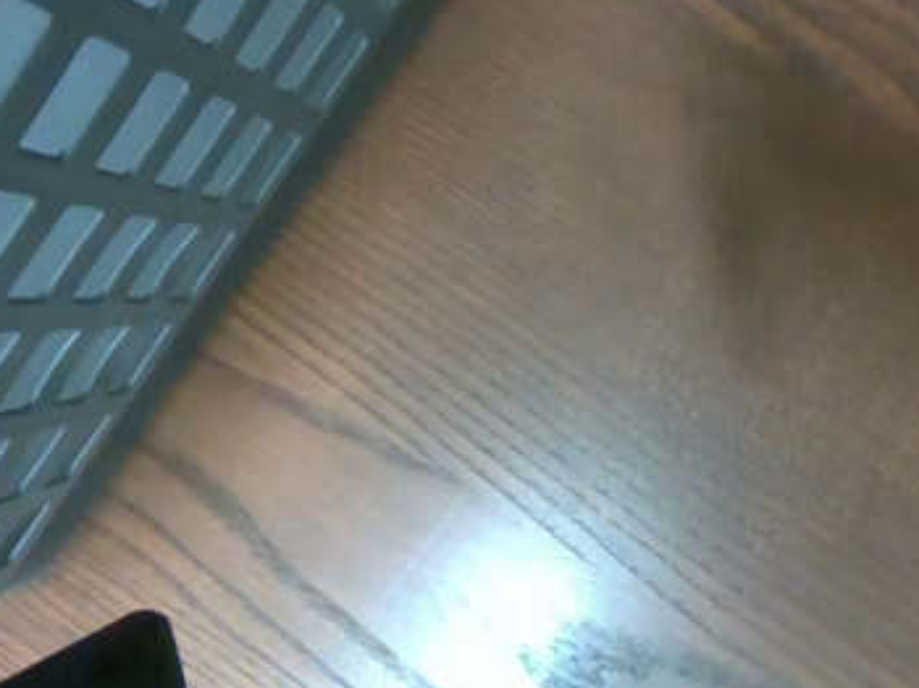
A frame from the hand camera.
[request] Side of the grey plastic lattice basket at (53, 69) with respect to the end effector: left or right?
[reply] Left, I think.
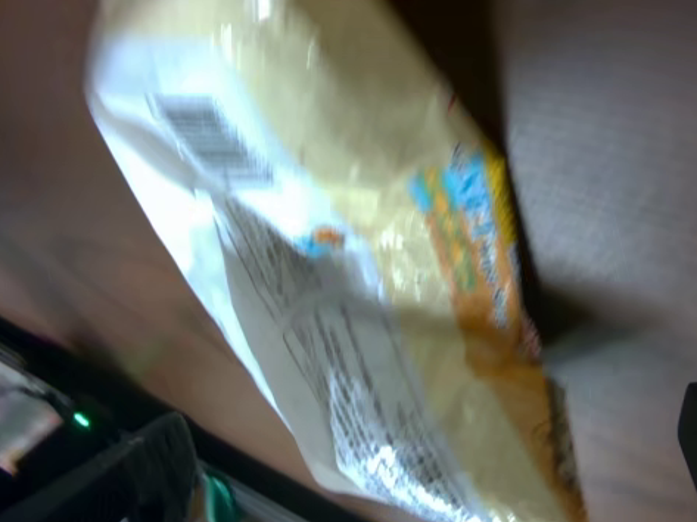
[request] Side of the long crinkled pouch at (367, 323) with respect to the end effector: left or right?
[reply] Left, I think.
